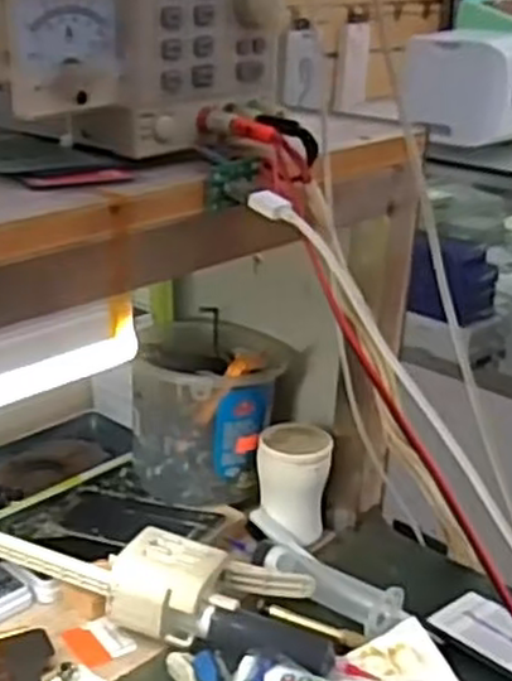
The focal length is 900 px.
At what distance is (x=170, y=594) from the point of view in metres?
0.547

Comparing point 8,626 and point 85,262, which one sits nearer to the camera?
point 85,262

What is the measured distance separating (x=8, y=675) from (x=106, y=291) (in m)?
0.251

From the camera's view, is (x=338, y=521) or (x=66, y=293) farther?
(x=338, y=521)

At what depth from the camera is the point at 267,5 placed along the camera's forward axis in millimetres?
496

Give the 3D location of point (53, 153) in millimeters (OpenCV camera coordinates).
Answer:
(-107, -97, 480)

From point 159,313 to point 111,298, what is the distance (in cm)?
31.7

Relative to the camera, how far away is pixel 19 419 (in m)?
0.794

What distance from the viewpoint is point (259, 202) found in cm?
46.6

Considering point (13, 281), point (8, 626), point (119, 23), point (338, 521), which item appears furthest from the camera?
point (338, 521)

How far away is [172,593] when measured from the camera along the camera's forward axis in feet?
1.795

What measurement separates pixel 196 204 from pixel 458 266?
947 millimetres

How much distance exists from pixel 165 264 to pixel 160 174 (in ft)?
0.147

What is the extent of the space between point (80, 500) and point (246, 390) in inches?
6.65

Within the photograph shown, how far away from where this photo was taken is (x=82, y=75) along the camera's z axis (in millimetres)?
437

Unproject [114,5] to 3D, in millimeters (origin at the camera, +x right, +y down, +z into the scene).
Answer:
(-69, -158, 447)

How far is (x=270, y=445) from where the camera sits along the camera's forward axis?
26.21 inches

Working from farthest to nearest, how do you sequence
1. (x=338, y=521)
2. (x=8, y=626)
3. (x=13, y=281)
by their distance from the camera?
(x=338, y=521)
(x=8, y=626)
(x=13, y=281)

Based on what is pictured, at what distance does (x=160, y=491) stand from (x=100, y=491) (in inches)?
2.49

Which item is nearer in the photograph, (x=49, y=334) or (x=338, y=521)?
(x=49, y=334)

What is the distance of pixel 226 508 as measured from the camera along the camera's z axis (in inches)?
26.95

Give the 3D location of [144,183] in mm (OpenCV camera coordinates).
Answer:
(-56, -77, 458)

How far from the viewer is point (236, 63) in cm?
50.8
